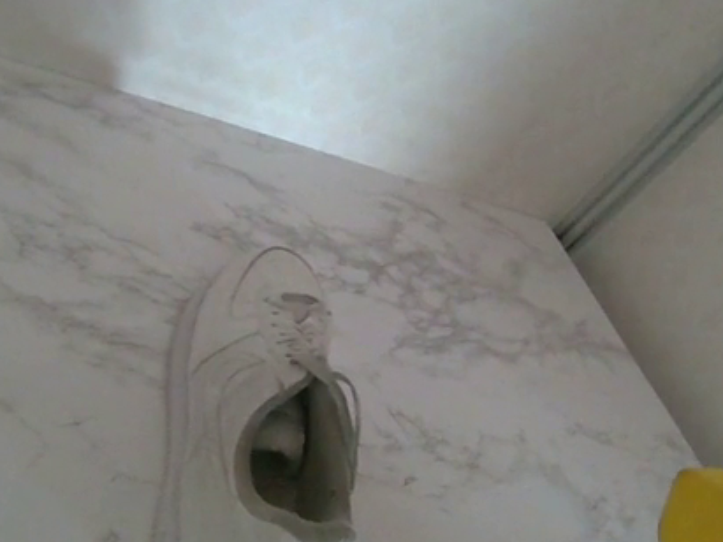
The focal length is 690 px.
From where the camera stands, is the spot at pixel <27, 152> or the spot at pixel <150, 388> closer? -> Of the spot at pixel <150, 388> and the spot at pixel <27, 152>, the one nearer the lens is the spot at pixel <150, 388>.
How much distance separates the camera from the spot at pixel <562, 509>? -> The range from the camera to the spot at pixel <562, 509> is 57.3 centimeters.
Camera distance of the spot at pixel <693, 541>? -> The spot at pixel <693, 541> appears at a camera distance of 9.1 centimeters.
distance from camera to the spot at pixel <542, 36>? -> The distance from the camera to the spot at pixel <542, 36> is 73.1 centimeters.
